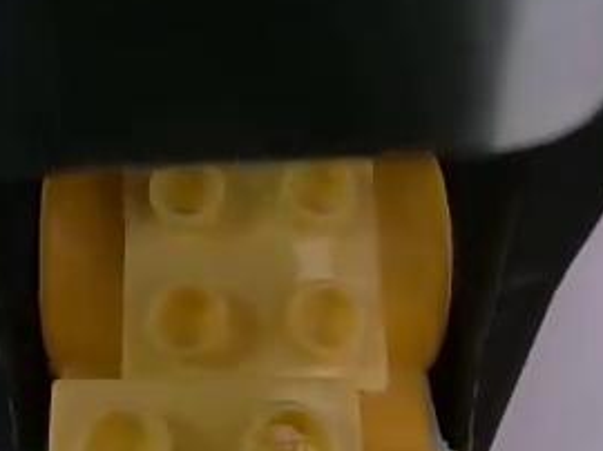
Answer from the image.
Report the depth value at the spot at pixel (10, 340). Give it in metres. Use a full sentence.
The distance between the lens and the spot at pixel (10, 340) is 0.107m.

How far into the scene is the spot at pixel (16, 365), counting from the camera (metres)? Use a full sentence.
The estimated depth of the spot at pixel (16, 365) from the camera is 0.109m.

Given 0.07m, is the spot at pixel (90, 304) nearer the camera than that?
Nope.

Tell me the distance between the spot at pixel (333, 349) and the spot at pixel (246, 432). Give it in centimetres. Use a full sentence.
The straight-line distance between the spot at pixel (333, 349) and the spot at pixel (246, 432) is 1.6cm.

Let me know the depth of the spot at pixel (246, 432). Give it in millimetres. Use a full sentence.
The spot at pixel (246, 432) lies at roughly 88mm from the camera.

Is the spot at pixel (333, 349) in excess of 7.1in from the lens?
Nope.

